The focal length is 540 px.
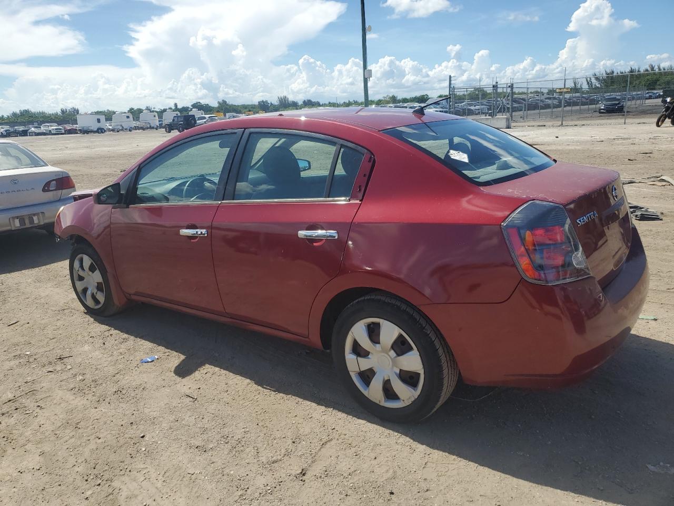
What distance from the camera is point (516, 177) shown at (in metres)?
3.04

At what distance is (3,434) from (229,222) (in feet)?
6.09

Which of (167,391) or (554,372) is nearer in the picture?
(554,372)

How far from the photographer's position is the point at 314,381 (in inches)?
142

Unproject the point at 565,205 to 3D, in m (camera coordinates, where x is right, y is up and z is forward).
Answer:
(1.10, 0.23, 2.60)

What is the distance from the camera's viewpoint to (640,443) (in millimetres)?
2758

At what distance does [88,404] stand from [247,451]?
1.27m

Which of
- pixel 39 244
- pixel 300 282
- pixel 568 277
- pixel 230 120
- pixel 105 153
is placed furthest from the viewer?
pixel 105 153

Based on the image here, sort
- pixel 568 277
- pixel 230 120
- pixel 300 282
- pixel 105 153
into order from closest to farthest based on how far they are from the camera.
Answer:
pixel 568 277 < pixel 300 282 < pixel 230 120 < pixel 105 153

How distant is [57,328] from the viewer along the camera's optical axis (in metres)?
4.79

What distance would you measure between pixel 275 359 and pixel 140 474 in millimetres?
1321

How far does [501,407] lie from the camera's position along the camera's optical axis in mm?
3168

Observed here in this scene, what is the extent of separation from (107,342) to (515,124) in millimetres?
29388

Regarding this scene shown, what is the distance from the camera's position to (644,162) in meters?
12.0

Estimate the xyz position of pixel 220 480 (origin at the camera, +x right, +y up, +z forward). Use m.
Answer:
(-0.59, -1.15, 2.73)

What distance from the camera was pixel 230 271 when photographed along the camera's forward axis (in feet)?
11.7

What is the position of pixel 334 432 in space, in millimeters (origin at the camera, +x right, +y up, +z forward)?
(-16, -1011, 3041)

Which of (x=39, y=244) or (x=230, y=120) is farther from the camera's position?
(x=39, y=244)

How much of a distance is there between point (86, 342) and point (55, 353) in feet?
0.79

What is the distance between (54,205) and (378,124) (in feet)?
19.2

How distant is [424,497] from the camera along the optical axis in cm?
252

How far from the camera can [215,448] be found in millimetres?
2975

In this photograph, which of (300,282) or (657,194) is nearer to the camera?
(300,282)
